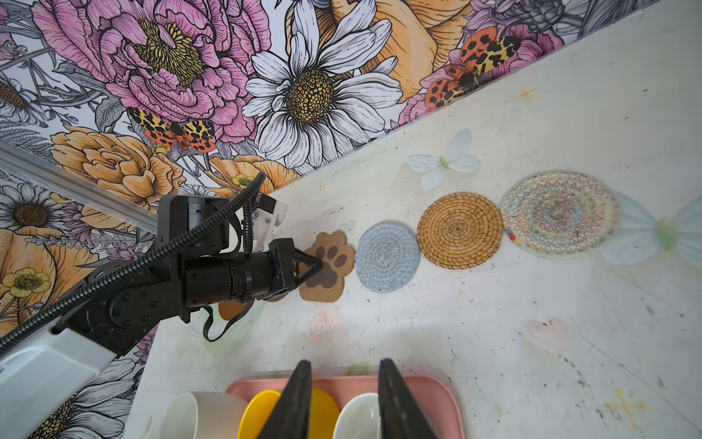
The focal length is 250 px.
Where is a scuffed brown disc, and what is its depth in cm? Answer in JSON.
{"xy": [459, 229], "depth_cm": 33.3}
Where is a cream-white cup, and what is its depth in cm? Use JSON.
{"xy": [203, 415], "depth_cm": 30.7}
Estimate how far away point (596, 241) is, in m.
0.25
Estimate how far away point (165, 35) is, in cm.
37.5
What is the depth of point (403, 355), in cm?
30.9
